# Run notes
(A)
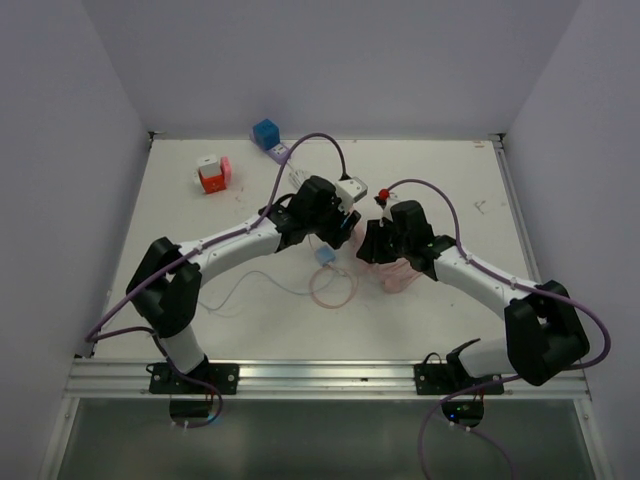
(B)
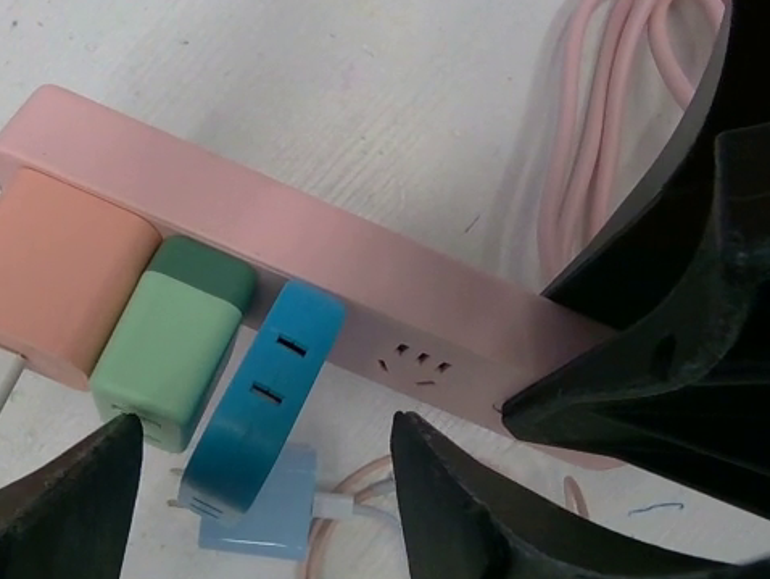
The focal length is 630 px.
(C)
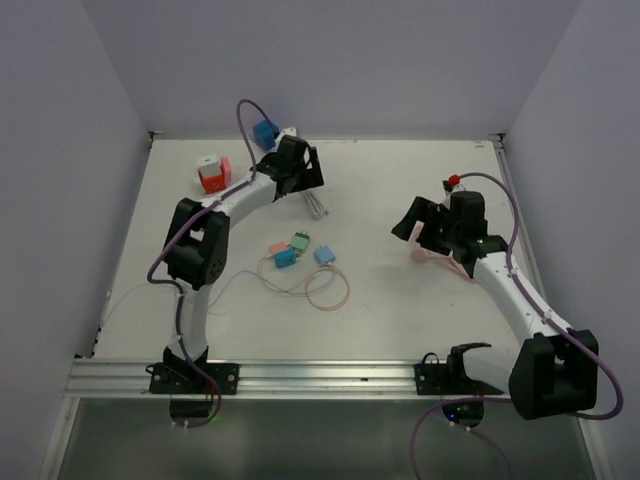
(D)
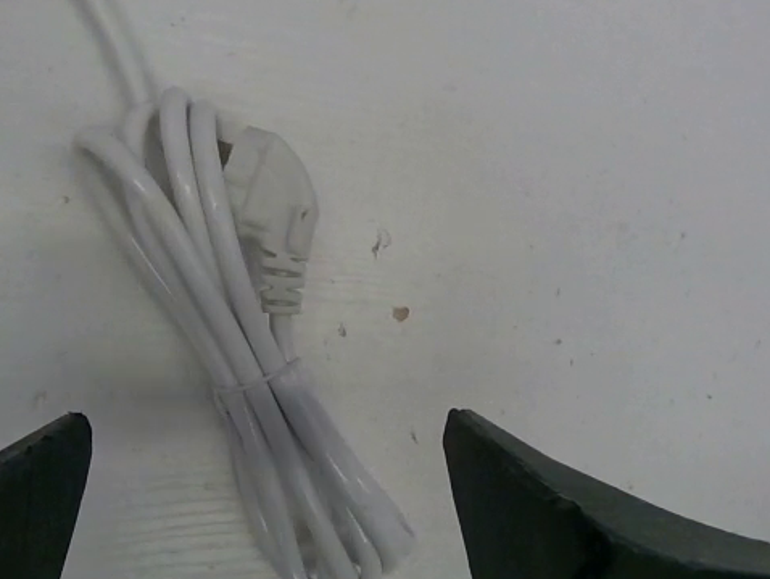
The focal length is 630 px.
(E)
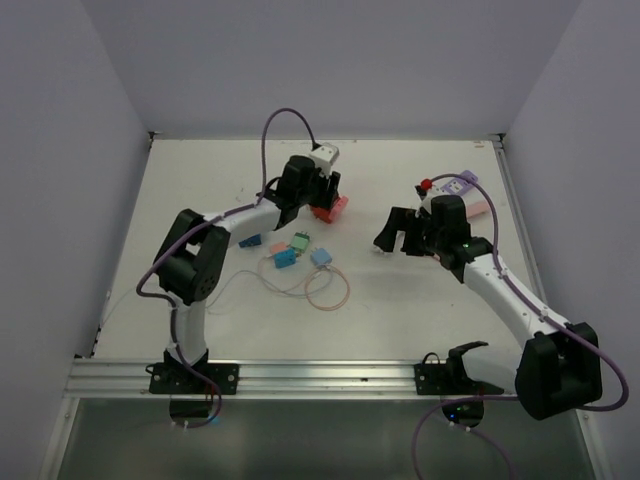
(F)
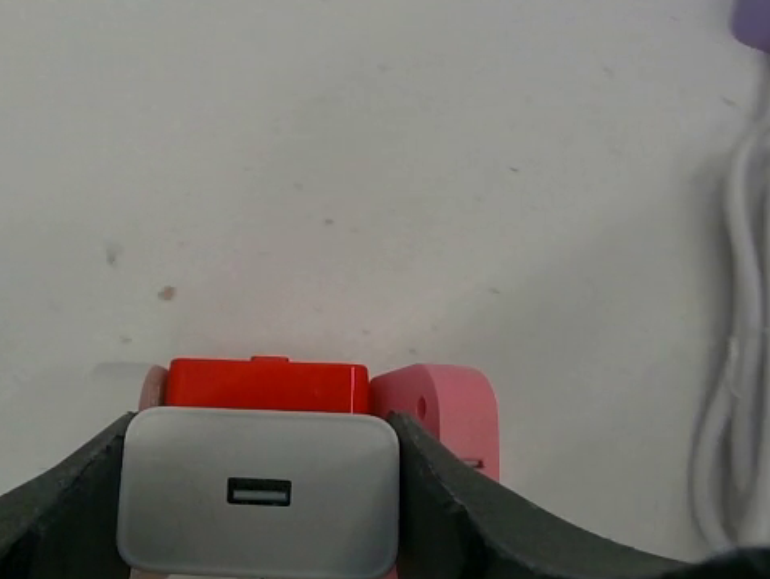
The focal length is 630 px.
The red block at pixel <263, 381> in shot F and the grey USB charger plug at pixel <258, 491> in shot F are six centimetres apart.
